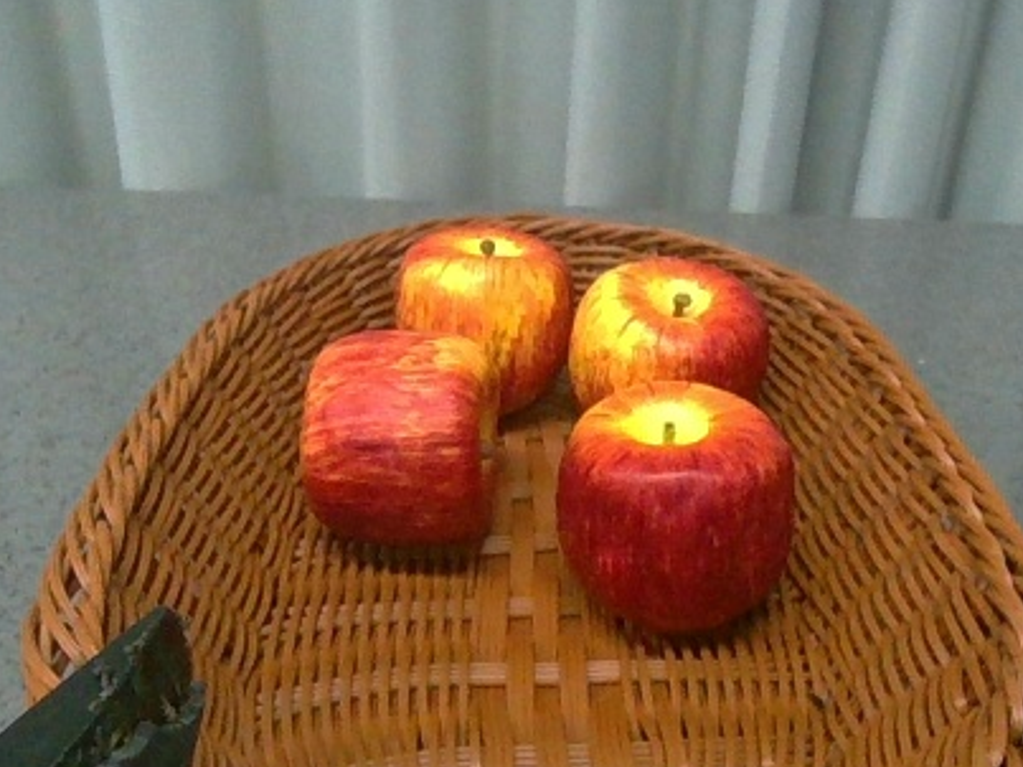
sensor-to-apple near x=676, y=468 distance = 26.4 cm
the apple near x=676, y=468 grip opening = 6.4 cm
